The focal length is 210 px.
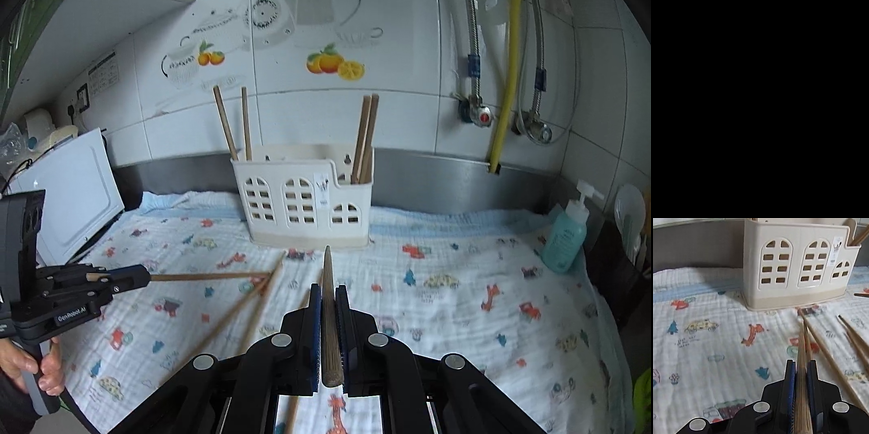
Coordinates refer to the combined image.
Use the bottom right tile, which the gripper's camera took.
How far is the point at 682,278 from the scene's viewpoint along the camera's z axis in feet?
1.17

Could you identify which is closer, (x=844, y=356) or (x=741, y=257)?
(x=844, y=356)

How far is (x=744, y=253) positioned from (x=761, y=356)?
0.16 metres

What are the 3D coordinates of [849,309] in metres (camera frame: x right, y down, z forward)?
(0.155, -0.030, 0.343)

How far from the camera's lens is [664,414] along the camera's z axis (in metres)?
0.19

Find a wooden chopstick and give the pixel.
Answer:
[800, 399]

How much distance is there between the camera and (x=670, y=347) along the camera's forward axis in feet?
0.86

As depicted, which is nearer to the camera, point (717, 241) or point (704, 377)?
point (704, 377)

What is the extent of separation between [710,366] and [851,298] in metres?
0.28

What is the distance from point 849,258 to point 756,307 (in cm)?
17.6

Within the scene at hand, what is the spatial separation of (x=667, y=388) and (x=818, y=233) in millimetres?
278

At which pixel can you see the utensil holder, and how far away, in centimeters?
[800,264], 28.9 centimeters

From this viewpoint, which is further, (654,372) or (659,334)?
(659,334)

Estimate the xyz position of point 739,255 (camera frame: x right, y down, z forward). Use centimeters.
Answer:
(-4.6, -13.8, 39.4)

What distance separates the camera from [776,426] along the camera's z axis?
7.4cm

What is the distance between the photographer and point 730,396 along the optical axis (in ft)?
0.72

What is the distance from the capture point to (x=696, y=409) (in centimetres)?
20.3

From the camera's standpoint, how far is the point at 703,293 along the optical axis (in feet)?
1.17

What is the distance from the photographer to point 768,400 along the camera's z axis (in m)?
0.09
